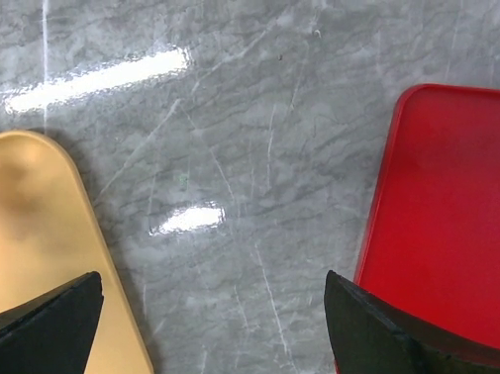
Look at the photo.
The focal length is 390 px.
1. The yellow tray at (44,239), left or right of the fingertips, and how much? Use a full sentence.
For the fingers to line up with the yellow tray, the hand should shift 12.3 centimeters to the left.
2. How far forward must the end effector still travel before its fingertips draw even with the yellow tray? Use a full sentence.
The approach depth from the fingertips to the yellow tray is about 9.1 centimeters.
